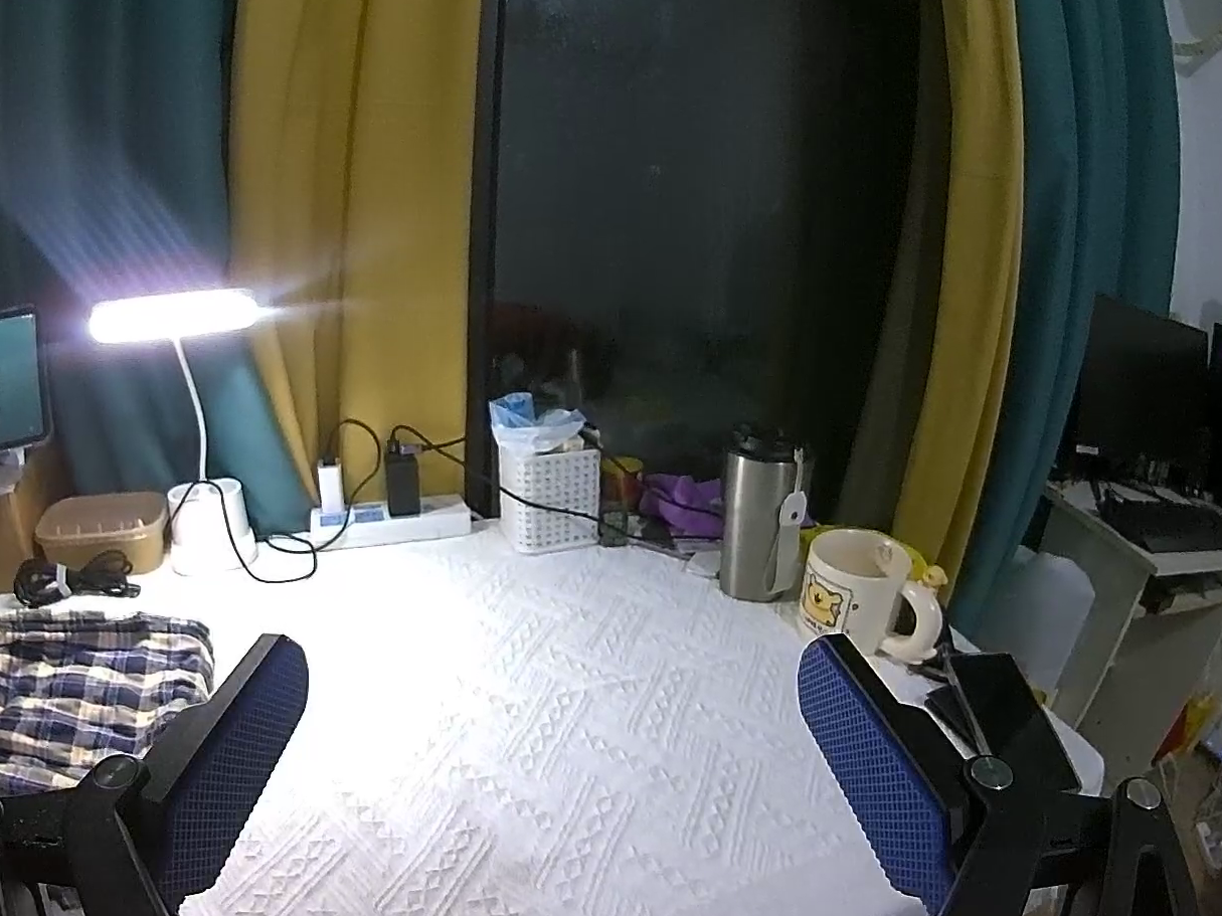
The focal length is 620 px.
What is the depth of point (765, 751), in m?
0.395
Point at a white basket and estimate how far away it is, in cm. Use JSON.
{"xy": [561, 480], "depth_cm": 66.9}
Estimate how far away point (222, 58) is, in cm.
43.6
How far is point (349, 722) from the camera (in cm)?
42.1
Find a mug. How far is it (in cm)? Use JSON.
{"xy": [841, 575], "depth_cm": 47.8}
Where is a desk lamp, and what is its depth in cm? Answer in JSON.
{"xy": [170, 316], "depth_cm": 46.2}
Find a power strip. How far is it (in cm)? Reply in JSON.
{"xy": [445, 516], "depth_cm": 72.1}
